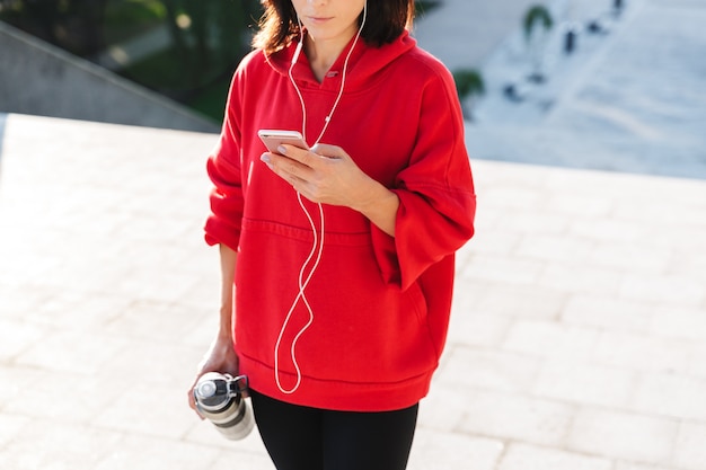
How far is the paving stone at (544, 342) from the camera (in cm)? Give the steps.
Opposite edges: (508, 333), (593, 348)
True size ≈ 34.2 cm
Size in pixels = √((593 − 508)² + (348 − 333)²) = 86 px
Focal length ≈ 1100 px
Distance = focal length × true size / size in pixels = 1100 × 34.2 / 86 = 437.4 cm
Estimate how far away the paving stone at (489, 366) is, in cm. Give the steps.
Opposite edges: (439, 368), (532, 380)
True size ≈ 35.1 cm
Size in pixels = √((532 − 439)² + (380 − 368)²) = 94 px
Distance = focal length × true size / size in pixels = 1100 × 35.1 / 94 = 410.7 cm
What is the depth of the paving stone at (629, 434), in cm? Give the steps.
Opposite edges: (572, 428), (673, 442)
True size ≈ 33.7 cm
Size in pixels = √((673 − 572)² + (442 − 428)²) = 102 px
Distance = focal length × true size / size in pixels = 1100 × 33.7 / 102 = 363.4 cm
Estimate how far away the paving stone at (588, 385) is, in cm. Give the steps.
Opposite edges: (538, 375), (630, 391)
True size ≈ 34.1 cm
Size in pixels = √((630 − 538)² + (391 − 375)²) = 93 px
Distance = focal length × true size / size in pixels = 1100 × 34.1 / 93 = 403.3 cm
